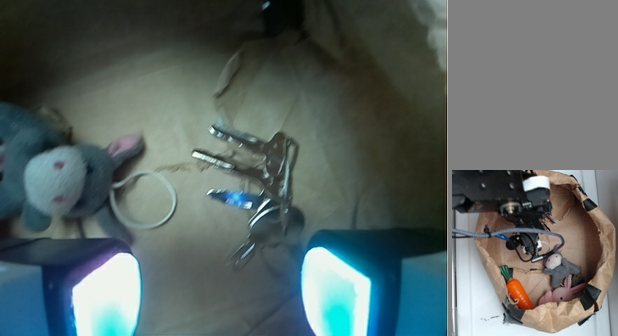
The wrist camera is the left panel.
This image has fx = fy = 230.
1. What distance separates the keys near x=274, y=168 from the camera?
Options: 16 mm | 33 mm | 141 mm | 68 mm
141 mm
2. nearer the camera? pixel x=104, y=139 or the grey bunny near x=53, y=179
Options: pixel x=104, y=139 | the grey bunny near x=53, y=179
the grey bunny near x=53, y=179
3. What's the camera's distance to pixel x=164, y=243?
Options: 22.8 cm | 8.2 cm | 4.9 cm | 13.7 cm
13.7 cm
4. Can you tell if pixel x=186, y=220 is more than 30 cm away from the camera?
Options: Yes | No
No
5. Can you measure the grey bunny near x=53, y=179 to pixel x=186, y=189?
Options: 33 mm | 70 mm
70 mm
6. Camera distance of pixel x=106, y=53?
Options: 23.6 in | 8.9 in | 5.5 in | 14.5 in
5.5 in
